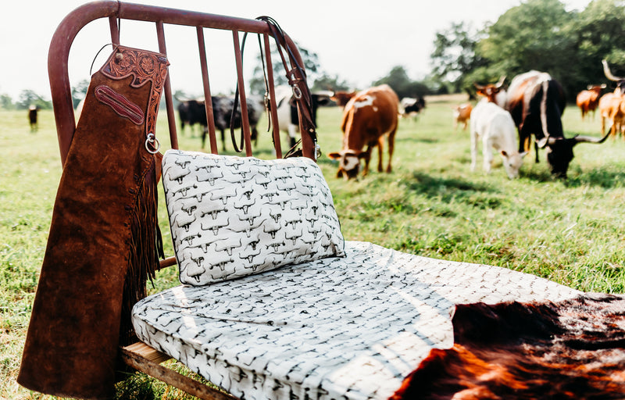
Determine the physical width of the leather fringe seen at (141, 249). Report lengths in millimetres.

129 mm

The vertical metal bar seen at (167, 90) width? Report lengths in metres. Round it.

0.02 m

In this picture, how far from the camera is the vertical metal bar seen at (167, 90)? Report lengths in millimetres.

2188 mm

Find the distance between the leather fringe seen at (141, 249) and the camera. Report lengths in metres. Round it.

1.99 m

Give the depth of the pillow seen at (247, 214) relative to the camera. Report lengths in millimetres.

2059 mm

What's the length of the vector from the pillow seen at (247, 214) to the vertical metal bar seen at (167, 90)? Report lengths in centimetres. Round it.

62 cm

